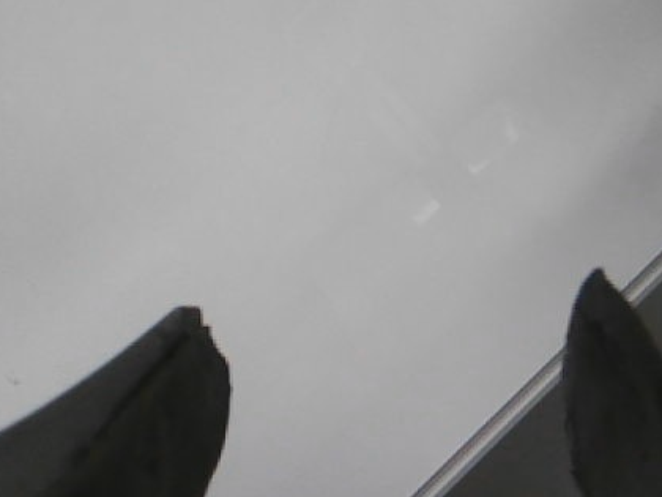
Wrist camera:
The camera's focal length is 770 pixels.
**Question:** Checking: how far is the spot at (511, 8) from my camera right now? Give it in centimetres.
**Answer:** 36.4

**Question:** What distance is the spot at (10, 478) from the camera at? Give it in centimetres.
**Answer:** 7.7

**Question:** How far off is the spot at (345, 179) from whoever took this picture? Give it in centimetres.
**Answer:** 36.9

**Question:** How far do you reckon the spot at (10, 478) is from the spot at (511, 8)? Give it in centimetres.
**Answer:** 33.8

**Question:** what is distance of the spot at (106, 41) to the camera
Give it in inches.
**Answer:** 12.0

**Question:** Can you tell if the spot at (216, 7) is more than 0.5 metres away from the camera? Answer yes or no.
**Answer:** No.

